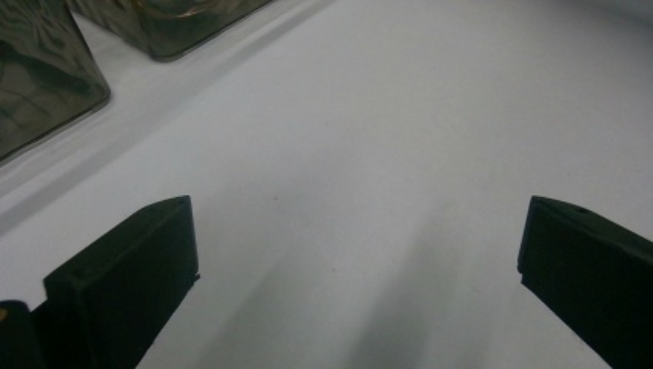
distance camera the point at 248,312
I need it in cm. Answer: Around 11.8cm.
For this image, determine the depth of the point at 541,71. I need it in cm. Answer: Around 22.0cm.
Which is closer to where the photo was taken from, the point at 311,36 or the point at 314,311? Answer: The point at 314,311.
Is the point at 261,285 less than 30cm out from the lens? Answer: Yes.
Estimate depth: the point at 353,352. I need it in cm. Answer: Around 11.4cm.
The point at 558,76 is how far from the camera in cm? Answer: Around 21.9cm.
